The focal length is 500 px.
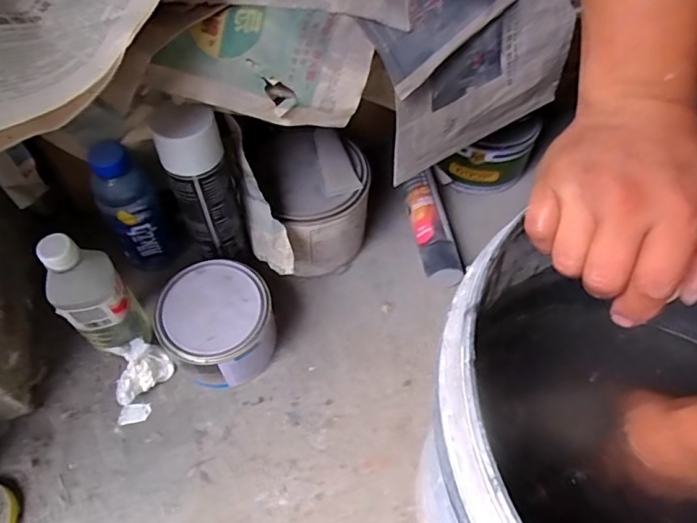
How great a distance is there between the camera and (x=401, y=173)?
0.56 meters

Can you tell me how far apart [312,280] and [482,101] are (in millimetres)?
315

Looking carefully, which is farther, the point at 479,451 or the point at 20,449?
the point at 20,449

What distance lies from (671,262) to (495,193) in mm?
551

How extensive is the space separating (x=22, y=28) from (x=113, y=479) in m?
0.47

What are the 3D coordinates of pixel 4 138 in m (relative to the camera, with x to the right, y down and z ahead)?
(-0.216, -0.077, 0.301)

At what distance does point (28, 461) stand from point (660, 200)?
2.193 feet

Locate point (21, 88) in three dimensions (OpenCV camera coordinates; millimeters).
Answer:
(-217, -115, 319)

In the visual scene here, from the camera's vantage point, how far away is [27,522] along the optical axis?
0.53 metres

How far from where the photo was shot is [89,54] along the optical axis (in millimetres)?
341

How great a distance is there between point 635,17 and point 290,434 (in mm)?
509

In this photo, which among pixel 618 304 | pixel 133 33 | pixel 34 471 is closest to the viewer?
pixel 618 304

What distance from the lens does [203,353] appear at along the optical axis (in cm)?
54.2

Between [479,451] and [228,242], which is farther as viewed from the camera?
[228,242]

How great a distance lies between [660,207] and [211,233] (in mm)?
454

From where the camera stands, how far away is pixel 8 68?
322 mm

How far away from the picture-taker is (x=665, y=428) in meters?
0.38

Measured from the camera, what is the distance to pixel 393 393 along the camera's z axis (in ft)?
2.02

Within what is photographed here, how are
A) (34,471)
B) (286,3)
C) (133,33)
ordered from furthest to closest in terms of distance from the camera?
(34,471)
(286,3)
(133,33)

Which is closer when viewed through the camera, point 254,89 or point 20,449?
point 254,89

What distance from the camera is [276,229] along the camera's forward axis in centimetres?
56.6

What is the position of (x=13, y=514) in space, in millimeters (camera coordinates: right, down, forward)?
(-368, 277, 533)

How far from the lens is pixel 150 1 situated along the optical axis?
0.33m
